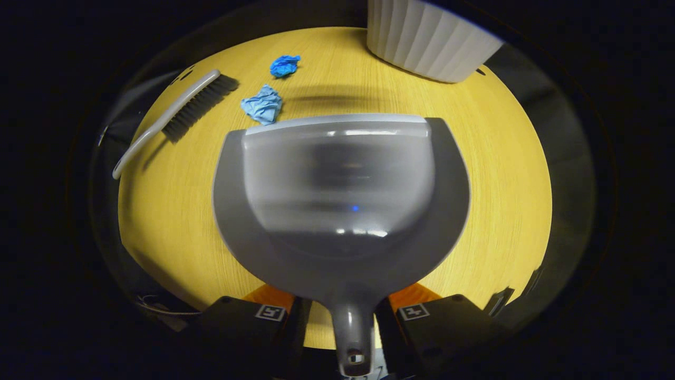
pixel (392, 303) vs the dustpan located at (340, 195) closest: Pixel (392, 303)
camera range to pixel (358, 220): 14.1 centimetres
depth at pixel (282, 139): 15.1 centimetres
pixel (411, 228) distance from lens: 13.4 centimetres
pixel (299, 234) z-depth: 14.1 centimetres
